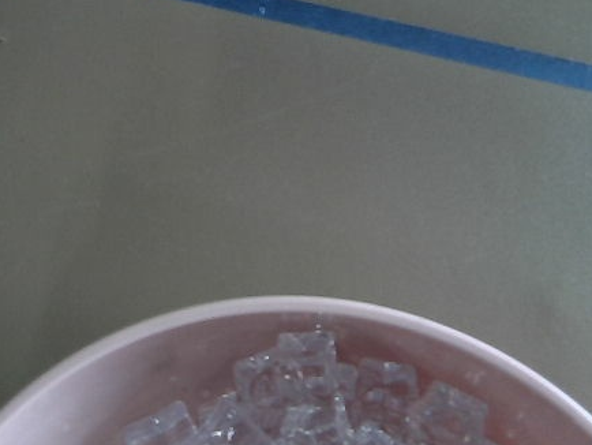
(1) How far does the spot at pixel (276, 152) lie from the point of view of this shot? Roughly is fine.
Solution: The camera is separated from the spot at pixel (276, 152) by 25 cm.
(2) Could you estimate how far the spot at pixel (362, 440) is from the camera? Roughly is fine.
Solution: Judging by eye, the spot at pixel (362, 440) is 21 cm from the camera.
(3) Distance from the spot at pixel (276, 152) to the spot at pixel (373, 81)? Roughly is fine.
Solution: The segment joining the spot at pixel (373, 81) and the spot at pixel (276, 152) has a length of 5 cm.
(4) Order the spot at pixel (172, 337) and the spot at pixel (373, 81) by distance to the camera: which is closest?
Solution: Looking at the spot at pixel (172, 337) and the spot at pixel (373, 81), the camera sits closer to the spot at pixel (172, 337).
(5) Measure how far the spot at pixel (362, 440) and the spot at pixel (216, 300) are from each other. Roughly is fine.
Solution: Going straight from the spot at pixel (362, 440) to the spot at pixel (216, 300) covers 8 cm.
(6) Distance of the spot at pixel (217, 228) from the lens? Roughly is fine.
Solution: The depth of the spot at pixel (217, 228) is 25 cm.
